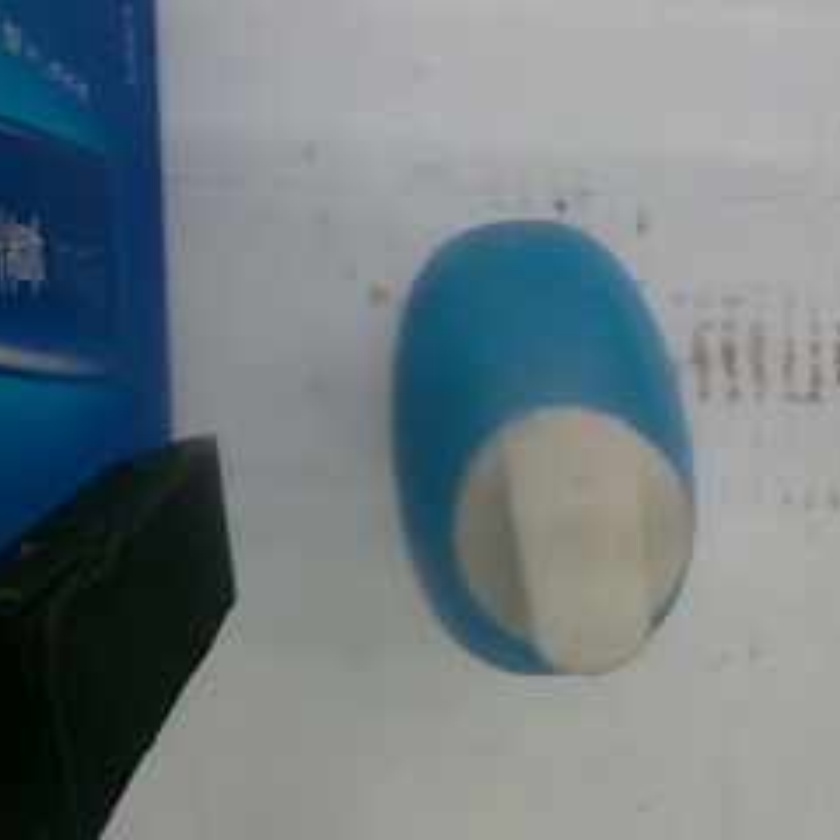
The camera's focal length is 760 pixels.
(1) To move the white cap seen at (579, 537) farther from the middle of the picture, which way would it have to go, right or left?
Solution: Right.
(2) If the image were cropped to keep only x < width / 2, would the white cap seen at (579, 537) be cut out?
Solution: Yes.
